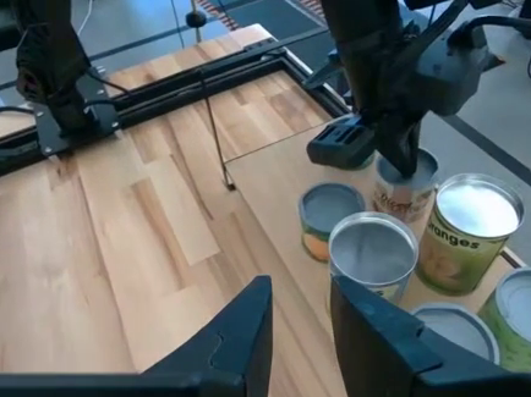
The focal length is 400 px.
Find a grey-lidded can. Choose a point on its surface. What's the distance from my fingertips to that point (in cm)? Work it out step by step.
Where the fingertips would meet: pixel (308, 290), depth ~ 10.9 cm
Grey-lidded can: pixel (373, 248), depth ~ 31.6 cm
Ahead = object depth - fingertip depth = 31.6 - 10.9 = 20.7 cm
Right of the fingertips ~ 7.2 cm
Down from the fingertips ~ 0.2 cm
Total distance = sqrt(ahead**2 + right**2 + down**2) = sqrt(20.7**2 + 7.2**2 + 0.2**2) = 21.9 cm
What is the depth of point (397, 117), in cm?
35.5
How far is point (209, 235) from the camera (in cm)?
51.5
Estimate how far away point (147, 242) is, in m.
0.516
